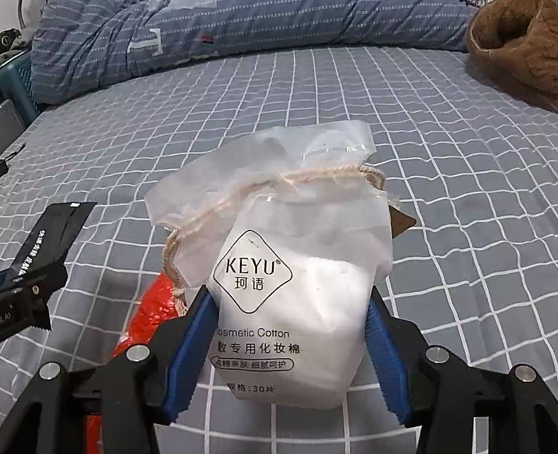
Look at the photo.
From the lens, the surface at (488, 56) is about 47.8 cm away.
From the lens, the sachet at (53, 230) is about 20.1 cm away.
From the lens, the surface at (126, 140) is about 54.3 cm away.
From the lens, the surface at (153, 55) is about 79.3 cm away.
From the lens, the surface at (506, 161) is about 34.2 cm away.
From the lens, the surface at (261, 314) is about 10.2 cm away.
